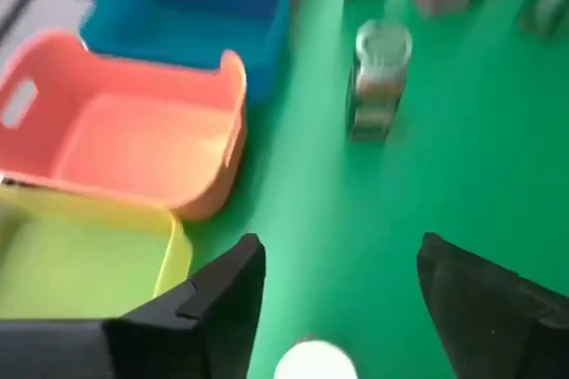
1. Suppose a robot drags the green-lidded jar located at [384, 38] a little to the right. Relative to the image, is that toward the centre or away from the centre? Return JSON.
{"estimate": "away from the centre"}
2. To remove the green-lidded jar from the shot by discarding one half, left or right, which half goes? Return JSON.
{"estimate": "right"}
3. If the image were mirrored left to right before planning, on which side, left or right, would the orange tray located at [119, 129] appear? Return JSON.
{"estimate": "right"}
